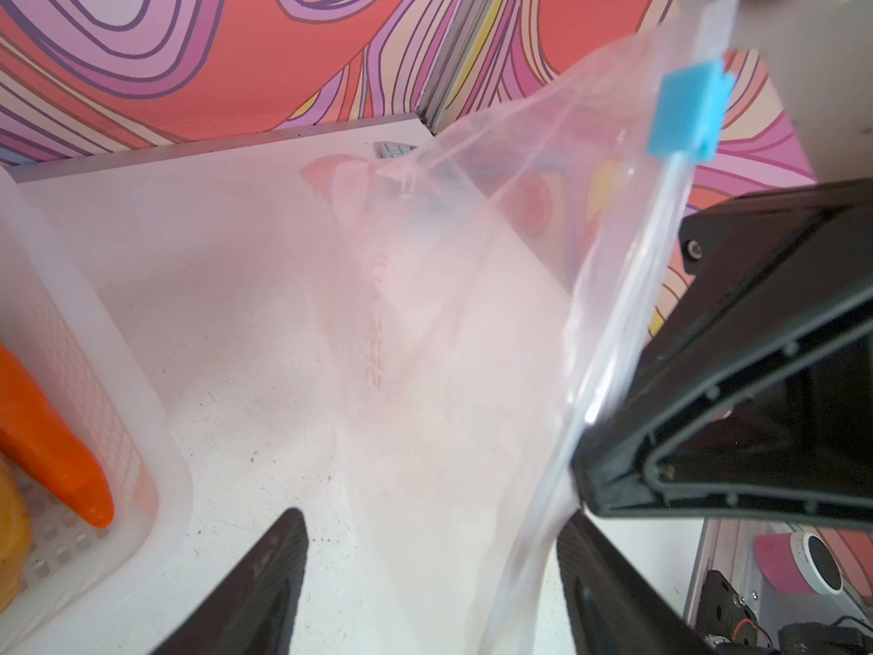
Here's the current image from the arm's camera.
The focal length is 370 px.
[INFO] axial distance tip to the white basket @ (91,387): 10.6cm
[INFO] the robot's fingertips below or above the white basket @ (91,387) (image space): below
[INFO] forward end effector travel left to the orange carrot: 10.7cm
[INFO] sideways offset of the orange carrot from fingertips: 23.5cm to the left
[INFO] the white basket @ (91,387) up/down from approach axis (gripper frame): 3.3cm down
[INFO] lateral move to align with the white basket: 18.6cm to the left
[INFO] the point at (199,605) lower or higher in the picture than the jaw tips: lower
